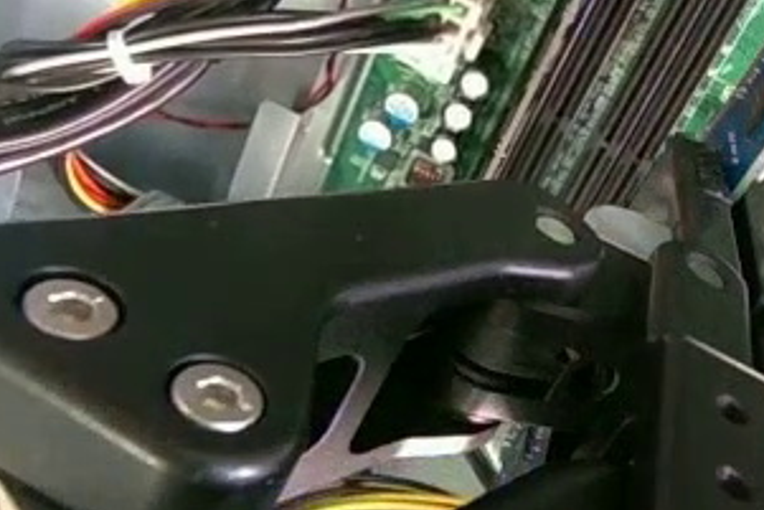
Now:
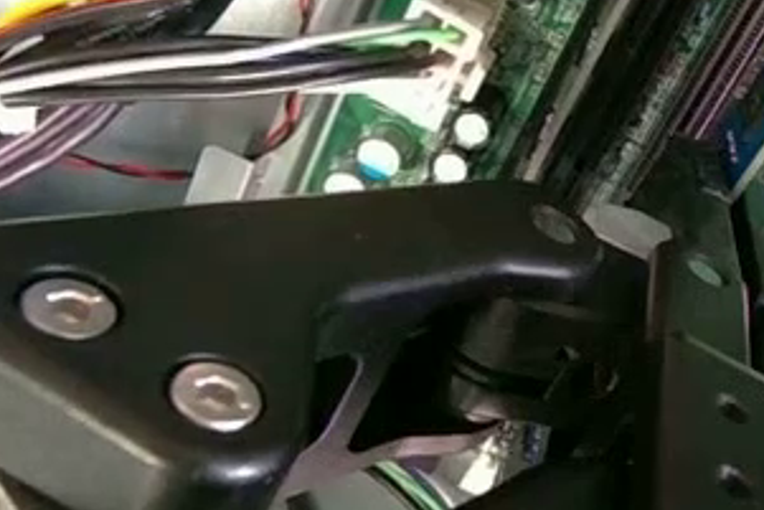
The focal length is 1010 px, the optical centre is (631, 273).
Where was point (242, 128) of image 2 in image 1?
[291, 84]
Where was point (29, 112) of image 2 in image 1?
[147, 67]
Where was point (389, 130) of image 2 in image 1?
[409, 86]
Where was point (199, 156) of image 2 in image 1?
[256, 110]
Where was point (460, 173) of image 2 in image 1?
[466, 121]
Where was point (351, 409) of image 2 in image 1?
on the gripper
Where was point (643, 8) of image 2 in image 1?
out of view
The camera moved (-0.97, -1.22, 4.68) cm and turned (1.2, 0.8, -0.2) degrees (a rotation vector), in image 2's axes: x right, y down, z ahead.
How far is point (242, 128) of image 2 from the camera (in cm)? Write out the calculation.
Same point in image 1: (291, 84)
Lens distortion: small
Without the rotation = (291, 84) rotated by (-1.2, -0.8, 0.2) degrees = (277, 104)
Parallax in x = 277 - 242 = 35 px
Pixels from centre = 277 - 631 = -354 px
Depth = (focal length · move right - pixels from centre · move ahead) / parallax = (1010 · (-0.97) - (-354) · 4.68) / 35 = (-979.7 - (-1656.72)) / 35 = 677.02 / 35 = 19.3 cm
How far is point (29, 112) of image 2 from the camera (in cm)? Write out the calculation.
Same point in image 1: (147, 67)
Lens distortion: too large to triangulate
Depth by eye ≈ 13.0 cm
